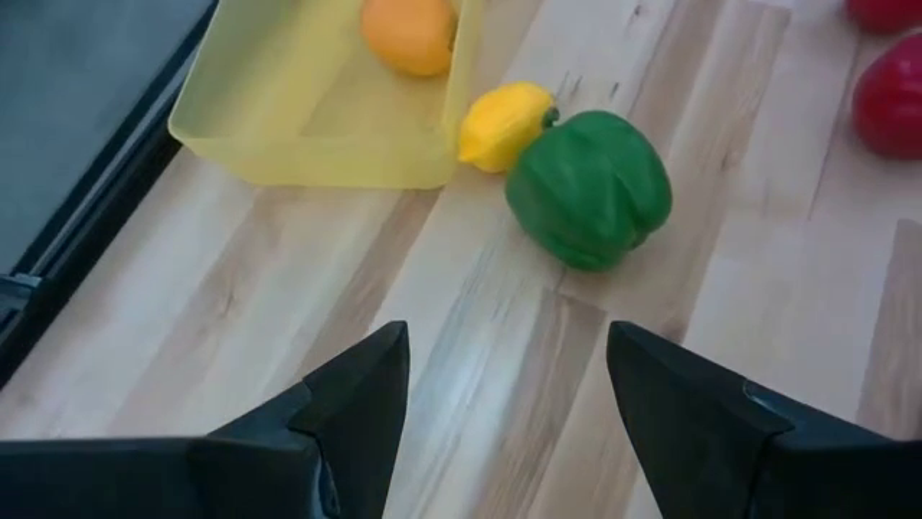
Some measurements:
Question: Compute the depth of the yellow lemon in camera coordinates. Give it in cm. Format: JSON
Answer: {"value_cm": 28.6}

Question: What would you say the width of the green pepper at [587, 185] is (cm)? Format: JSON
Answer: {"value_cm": 7.7}

